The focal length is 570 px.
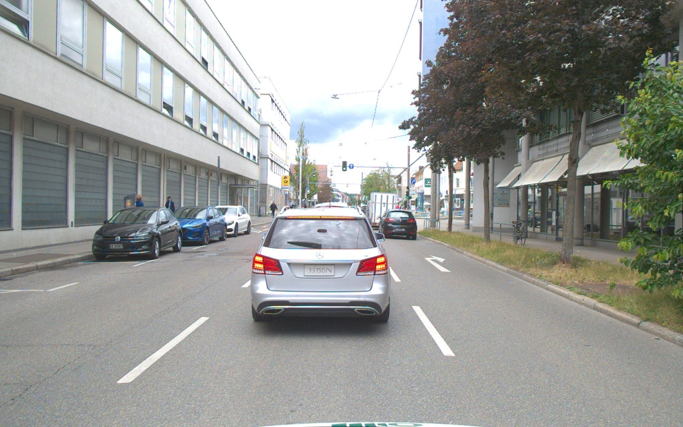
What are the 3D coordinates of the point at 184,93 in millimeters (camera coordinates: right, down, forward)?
(-8944, -6103, 31584)

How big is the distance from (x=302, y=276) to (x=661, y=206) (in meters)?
5.18

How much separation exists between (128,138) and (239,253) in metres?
8.34

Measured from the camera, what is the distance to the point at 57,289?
10911 millimetres

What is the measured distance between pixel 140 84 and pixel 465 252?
15.4m

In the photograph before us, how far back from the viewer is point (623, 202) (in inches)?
323

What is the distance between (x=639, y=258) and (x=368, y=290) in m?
4.44

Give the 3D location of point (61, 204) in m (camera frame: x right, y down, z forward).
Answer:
(-9.81, -0.19, 19.69)

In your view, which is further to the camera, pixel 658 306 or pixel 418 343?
pixel 658 306

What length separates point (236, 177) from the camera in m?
51.0

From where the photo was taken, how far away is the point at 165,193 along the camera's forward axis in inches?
1222

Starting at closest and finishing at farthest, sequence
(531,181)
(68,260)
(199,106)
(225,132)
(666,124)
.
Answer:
(666,124), (68,260), (531,181), (199,106), (225,132)

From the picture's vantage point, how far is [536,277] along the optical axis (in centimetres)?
1288

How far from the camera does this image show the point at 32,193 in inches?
704

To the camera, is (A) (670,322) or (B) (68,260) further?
(B) (68,260)

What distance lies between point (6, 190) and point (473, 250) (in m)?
14.6

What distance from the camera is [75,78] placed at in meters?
18.6

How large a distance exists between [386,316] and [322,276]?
1.12m

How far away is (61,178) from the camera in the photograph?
64.5 ft

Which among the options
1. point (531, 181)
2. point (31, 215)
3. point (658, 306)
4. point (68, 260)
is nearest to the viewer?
point (658, 306)

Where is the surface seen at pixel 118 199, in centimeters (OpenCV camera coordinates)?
(-980, -44, 2469)

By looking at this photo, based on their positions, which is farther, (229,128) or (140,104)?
(229,128)

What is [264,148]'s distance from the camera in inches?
2561
